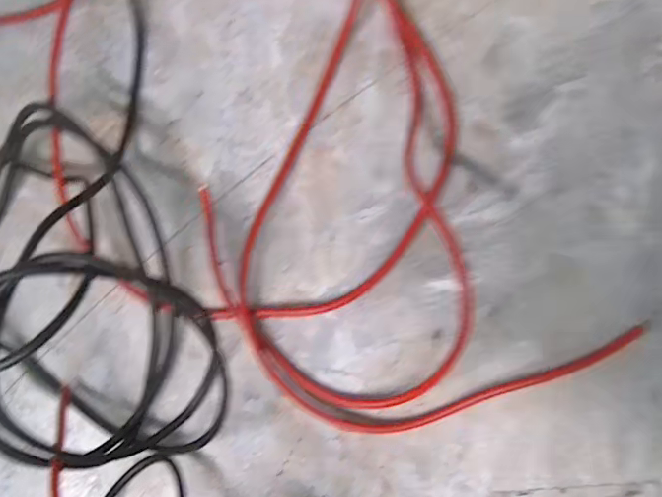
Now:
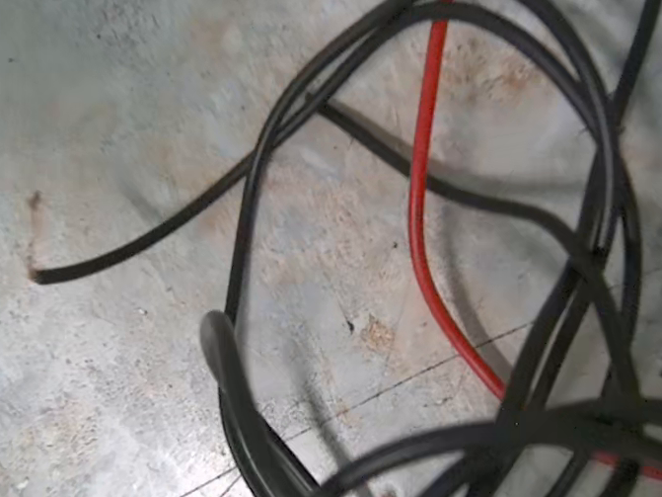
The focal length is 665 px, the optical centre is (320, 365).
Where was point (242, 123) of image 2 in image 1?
out of view
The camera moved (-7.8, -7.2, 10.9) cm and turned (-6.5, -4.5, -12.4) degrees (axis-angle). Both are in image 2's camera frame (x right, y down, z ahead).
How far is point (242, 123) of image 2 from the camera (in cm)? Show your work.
Match in image 1: out of view, so can't triangulate
Depth by eye: about 16.6 cm
